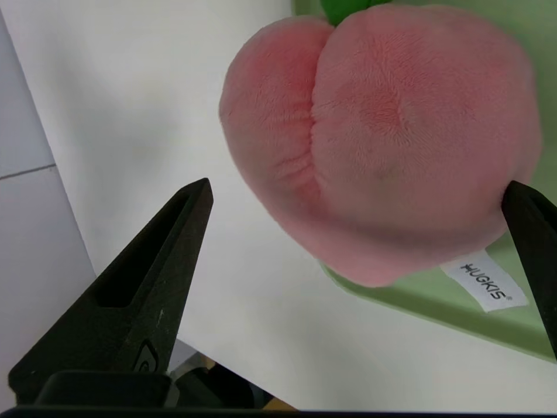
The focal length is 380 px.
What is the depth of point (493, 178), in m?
0.122
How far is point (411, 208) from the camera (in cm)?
12.4
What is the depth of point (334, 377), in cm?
30.7
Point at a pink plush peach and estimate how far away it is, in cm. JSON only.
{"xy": [380, 108], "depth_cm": 11.5}
